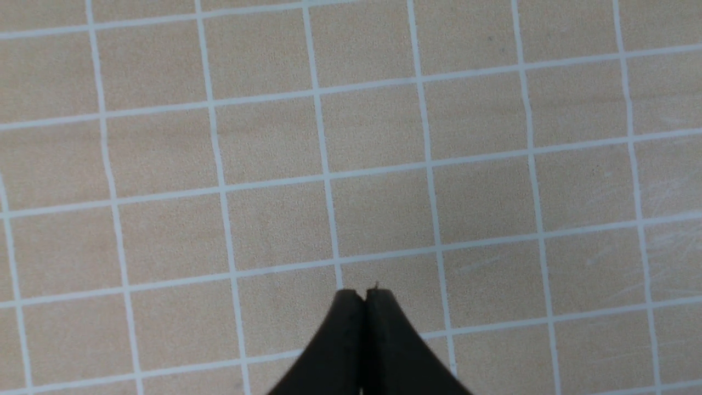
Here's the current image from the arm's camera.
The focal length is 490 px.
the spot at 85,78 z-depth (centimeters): 22.0
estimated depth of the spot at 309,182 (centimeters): 22.5
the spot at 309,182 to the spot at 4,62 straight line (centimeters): 14.4
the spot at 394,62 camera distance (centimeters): 22.6
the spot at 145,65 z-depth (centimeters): 22.1
